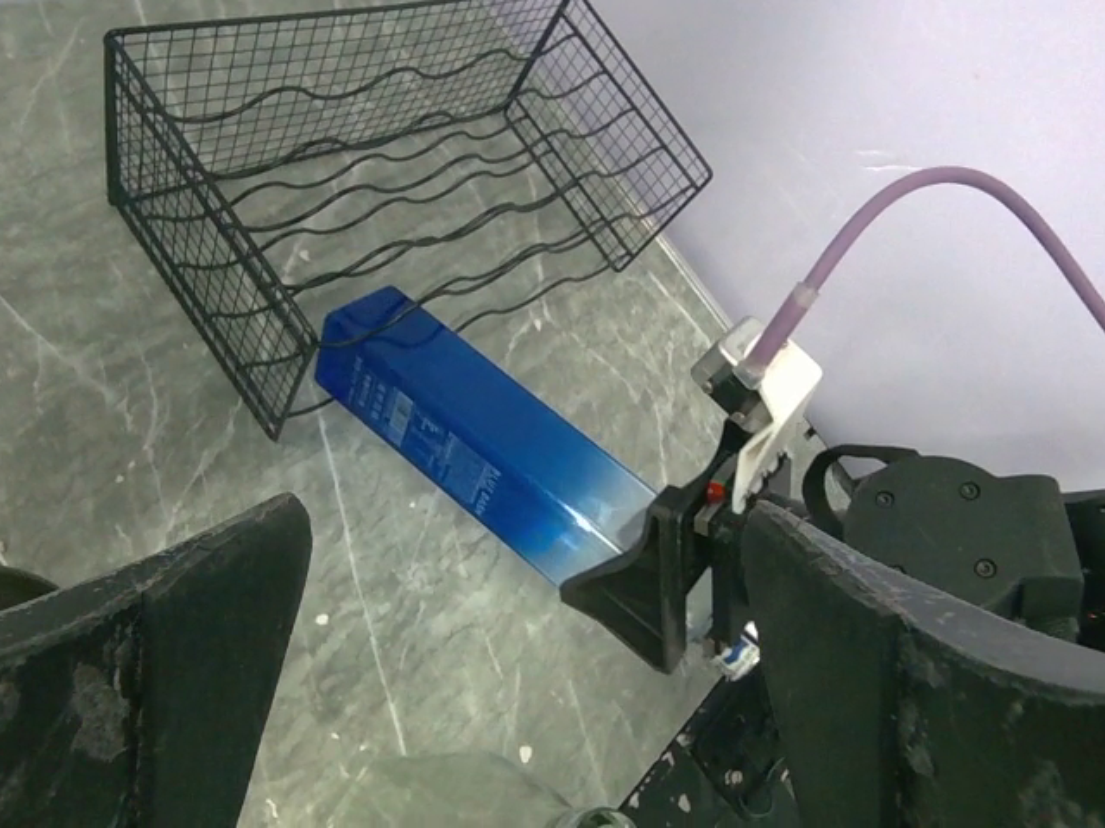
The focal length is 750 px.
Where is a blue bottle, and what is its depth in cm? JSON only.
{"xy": [532, 478], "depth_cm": 40.5}
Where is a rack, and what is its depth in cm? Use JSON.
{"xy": [359, 150], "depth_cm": 61.8}
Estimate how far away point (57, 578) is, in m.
0.403
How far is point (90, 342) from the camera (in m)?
0.458
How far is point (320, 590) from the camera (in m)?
0.467
